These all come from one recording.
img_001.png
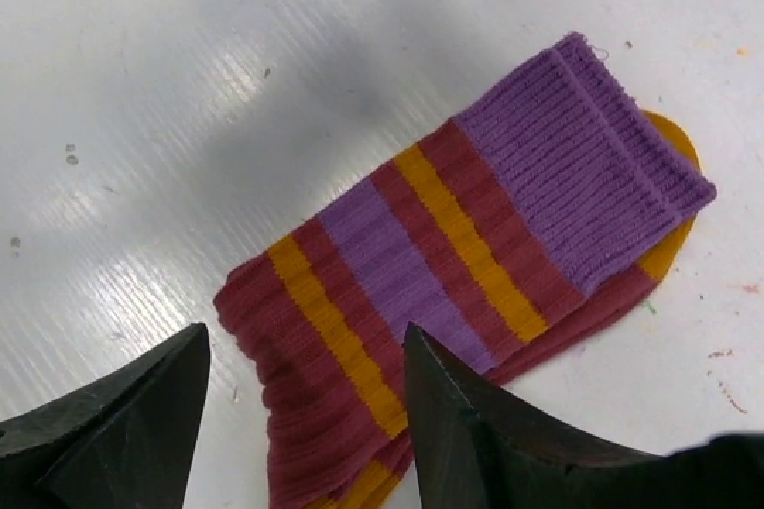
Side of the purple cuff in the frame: right.
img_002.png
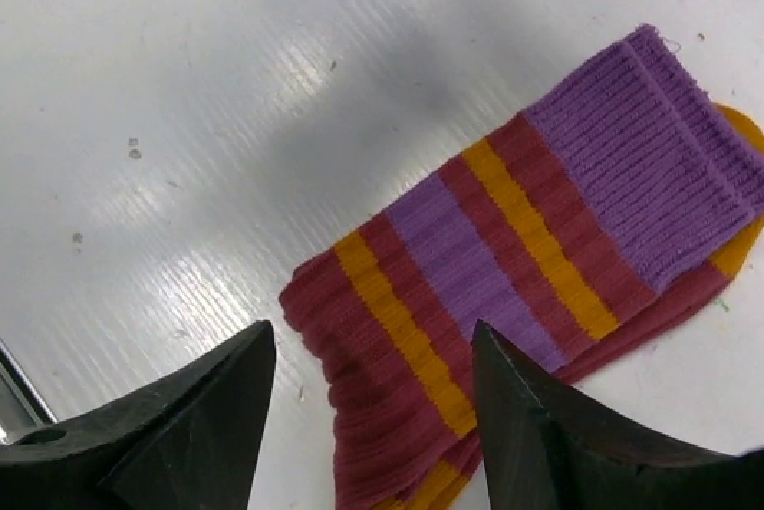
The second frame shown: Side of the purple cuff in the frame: right.
